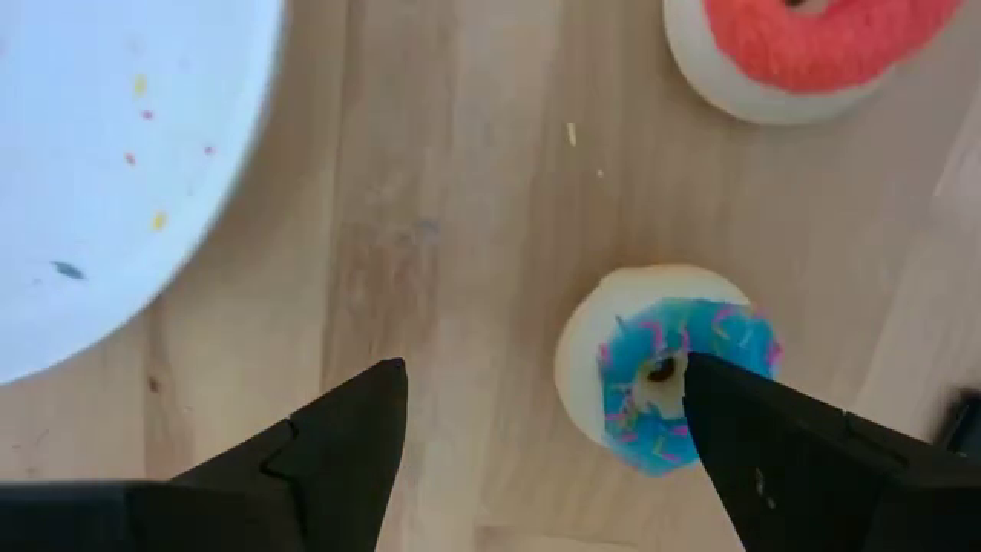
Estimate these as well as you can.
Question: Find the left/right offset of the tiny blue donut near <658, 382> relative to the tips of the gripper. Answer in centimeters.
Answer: right by 2.8 cm

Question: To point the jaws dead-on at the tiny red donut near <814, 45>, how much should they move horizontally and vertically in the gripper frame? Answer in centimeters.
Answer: right by 5.4 cm, up by 6.6 cm

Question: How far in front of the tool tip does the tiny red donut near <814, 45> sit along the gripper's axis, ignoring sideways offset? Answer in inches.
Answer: 0.5 in

